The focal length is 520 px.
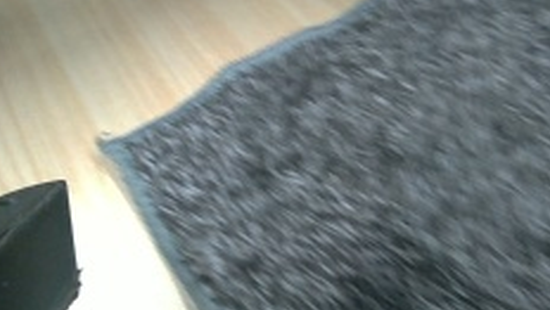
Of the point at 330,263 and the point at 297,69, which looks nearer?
the point at 330,263

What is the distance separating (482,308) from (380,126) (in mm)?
61

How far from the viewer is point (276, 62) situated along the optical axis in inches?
7.07

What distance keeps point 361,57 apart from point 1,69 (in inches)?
5.21

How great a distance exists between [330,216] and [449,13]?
89 mm

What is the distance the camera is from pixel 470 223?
0.143m

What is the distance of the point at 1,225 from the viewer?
0.071 m

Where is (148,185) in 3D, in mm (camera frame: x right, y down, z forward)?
(-39, 10, 160)

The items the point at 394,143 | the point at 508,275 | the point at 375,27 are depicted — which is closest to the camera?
the point at 508,275

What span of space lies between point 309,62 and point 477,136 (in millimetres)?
60

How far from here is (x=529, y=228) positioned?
0.141 meters

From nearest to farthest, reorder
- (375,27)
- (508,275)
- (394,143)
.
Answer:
(508,275) < (394,143) < (375,27)

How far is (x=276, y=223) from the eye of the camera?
15.0cm

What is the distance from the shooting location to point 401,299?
0.135 m

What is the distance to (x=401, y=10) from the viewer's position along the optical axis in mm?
186

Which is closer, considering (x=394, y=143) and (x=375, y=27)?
(x=394, y=143)

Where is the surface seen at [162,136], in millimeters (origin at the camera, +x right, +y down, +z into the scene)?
(-37, -6, 169)

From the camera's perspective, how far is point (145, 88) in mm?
180

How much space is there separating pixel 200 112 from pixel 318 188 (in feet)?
0.159

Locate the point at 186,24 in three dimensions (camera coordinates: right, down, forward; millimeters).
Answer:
(-33, -49, 194)

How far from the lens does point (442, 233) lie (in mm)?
143

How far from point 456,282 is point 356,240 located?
0.093ft
